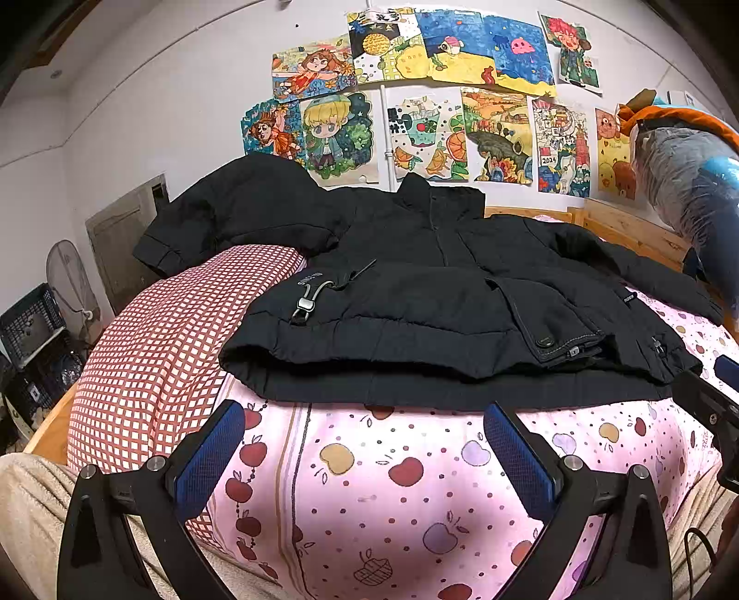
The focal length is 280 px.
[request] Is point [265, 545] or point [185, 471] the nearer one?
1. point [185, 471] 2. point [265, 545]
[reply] 1
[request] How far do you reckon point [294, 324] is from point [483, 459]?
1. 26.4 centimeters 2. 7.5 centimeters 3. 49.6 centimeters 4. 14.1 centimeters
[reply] 4
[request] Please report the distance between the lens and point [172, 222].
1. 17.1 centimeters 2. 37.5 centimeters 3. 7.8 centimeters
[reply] 2
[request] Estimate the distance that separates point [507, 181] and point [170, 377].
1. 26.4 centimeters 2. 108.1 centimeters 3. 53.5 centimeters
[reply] 2
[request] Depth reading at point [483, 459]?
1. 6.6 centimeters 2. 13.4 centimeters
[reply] 2
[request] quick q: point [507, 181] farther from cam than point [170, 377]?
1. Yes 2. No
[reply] 1
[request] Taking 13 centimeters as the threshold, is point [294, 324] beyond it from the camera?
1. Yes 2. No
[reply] 1
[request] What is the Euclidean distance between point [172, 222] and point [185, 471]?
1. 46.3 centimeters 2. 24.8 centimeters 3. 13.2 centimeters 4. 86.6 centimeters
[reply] 1
